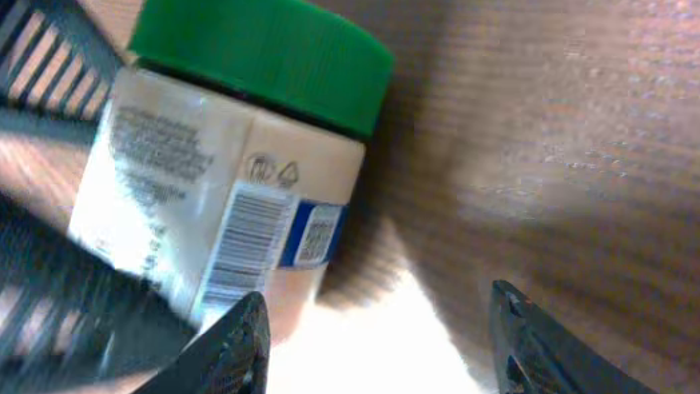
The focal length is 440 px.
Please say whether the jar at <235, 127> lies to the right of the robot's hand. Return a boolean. False
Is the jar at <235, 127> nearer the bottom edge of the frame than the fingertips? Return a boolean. False.
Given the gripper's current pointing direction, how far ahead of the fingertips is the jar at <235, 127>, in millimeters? Approx. 13 mm.
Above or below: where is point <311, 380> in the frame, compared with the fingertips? Below.
